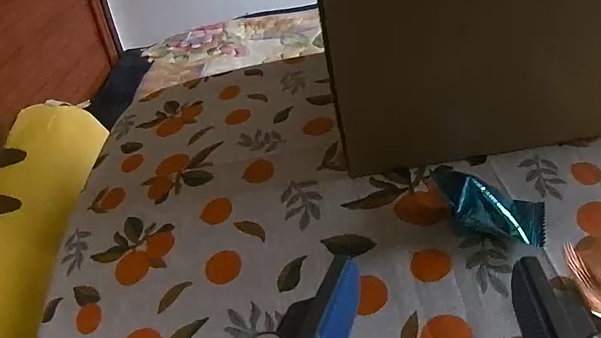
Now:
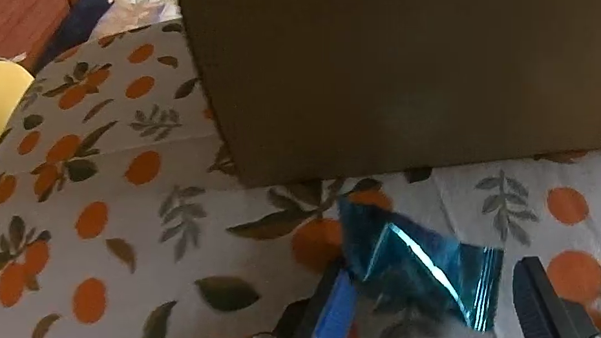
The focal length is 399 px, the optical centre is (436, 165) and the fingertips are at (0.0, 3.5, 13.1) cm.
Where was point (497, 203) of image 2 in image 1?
[535, 174]
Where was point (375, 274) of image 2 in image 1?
[462, 220]
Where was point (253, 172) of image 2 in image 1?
[361, 166]
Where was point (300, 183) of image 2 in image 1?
[393, 172]
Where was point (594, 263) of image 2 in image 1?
out of view
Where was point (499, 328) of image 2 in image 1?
[549, 251]
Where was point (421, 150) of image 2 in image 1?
[475, 145]
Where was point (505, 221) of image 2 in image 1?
[543, 185]
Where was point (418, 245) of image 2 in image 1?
[492, 196]
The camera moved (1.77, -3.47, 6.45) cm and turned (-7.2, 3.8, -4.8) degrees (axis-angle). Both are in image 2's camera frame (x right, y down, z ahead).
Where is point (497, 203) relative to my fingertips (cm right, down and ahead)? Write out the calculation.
In image 1: (535, 174)
Lens distortion: small
Without the rotation = (535, 174) rotated by (7.2, -3.8, 4.8) degrees = (509, 131)
Disparity in y = 131 − 203 = -72 px
Pixels from centre = 131 − 165 = -34 px
Depth = (focal length × move down − pixels from centre × move ahead) ÷ disparity = (399 × (-3.47) − (-34) × 6.45) ÷ (-72) = (-1384.53 − (-219.3)) ÷ (-72) = -1165.23 ÷ (-72) = 16.2 cm
Right of the camera = (x − centre x) × depth ÷ focal length = (497 − 436) × 16.2 ÷ 399 = 2.5 cm
Down from the camera = (y − centre y) × depth ÷ focal length = (203 − 165) × 16.2 ÷ 399 = 1.5 cm
From the fingertips = (right, down, depth) − fingertips = (2.5, 1.5, 16.2) − (0.0, 3.5, 13.1) = (2.5, -2.0, 3.1) cm
Is that point where the fingertips would close? no
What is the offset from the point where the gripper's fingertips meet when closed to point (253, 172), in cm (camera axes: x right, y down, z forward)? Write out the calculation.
In image 1: (361, 166)
Lens distortion: too large to triangulate
Estimated depth ≈ 14.6 cm
Right of the camera ≈ -7.2 cm
Down from the camera ≈ 0.3 cm
From the fingertips = (right, down, depth) − fingertips = (-7.2, 0.3, 14.6) − (0.0, 3.5, 13.1) = (-7.2, -3.2, 1.5) cm
Is that point where the fingertips would close? no
